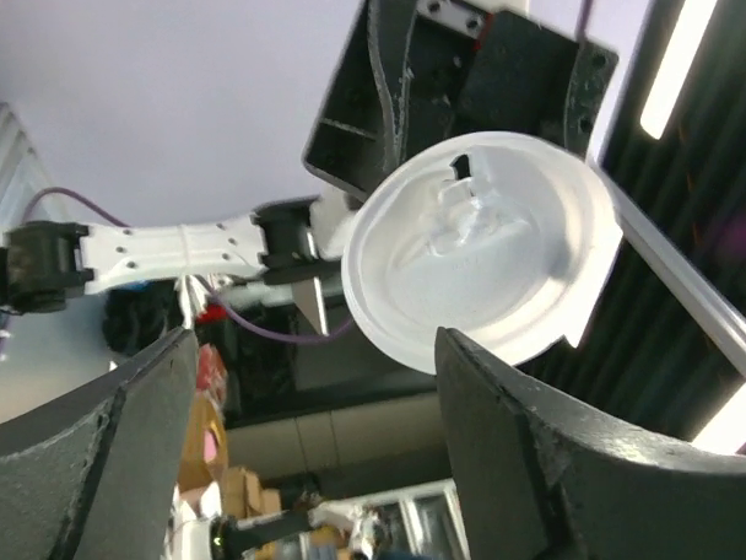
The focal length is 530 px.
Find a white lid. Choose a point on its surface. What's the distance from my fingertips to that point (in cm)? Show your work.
Where the fingertips would meet: pixel (313, 334), depth ≈ 14.9 cm
White lid: pixel (479, 253), depth ≈ 19.4 cm
Ahead = object depth - fingertip depth = 19.4 - 14.9 = 4.5 cm
Right of the fingertips ≈ 6.1 cm
Down from the fingertips ≈ -2.4 cm
Total distance = √(ahead² + right² + down²) = √(4.5² + 6.1² + (-2.4)²) = 8.0 cm
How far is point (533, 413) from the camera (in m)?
0.084
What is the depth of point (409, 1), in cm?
22.1
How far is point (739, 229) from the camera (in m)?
2.839
